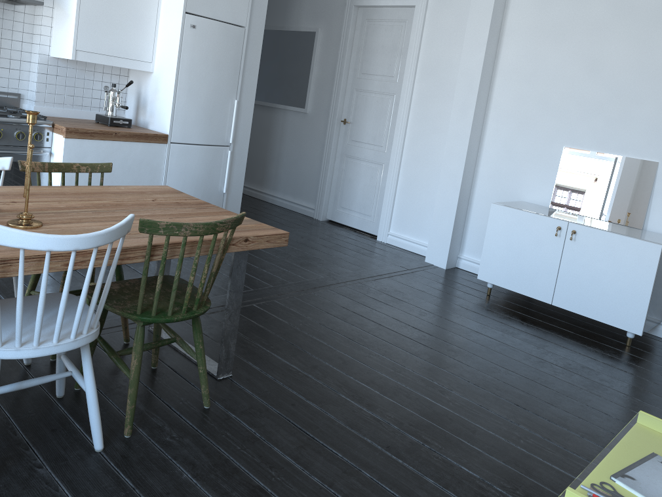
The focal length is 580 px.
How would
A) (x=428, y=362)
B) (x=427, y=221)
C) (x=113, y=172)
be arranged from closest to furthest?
1. (x=428, y=362)
2. (x=113, y=172)
3. (x=427, y=221)

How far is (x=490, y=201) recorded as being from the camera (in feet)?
16.6

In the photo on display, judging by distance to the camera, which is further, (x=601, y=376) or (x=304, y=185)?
(x=304, y=185)

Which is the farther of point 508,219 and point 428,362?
point 508,219

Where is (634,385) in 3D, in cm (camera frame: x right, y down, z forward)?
(172, 76, 338)

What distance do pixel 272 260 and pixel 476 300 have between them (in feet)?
5.27

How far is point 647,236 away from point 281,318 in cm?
504

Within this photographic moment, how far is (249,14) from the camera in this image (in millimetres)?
4572

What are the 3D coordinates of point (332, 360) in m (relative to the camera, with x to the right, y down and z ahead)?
(0.01, 0.57, 3.08)

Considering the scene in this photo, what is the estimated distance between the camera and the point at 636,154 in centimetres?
424

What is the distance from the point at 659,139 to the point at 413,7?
2.59 m

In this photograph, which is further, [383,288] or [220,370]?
[383,288]

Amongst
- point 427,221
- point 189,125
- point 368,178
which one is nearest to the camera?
point 189,125

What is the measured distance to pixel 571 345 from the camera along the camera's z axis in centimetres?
383

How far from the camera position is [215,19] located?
14.5 feet

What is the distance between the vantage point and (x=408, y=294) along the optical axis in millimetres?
4363

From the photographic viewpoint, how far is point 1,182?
2.62 m

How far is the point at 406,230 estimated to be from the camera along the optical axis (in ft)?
18.7

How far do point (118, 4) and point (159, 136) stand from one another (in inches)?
39.9

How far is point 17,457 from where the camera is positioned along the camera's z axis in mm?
2013

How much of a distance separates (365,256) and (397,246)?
65 centimetres

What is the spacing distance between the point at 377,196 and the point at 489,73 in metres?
1.71

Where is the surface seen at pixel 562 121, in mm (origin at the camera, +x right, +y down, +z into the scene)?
(1871, -1019, 4567)
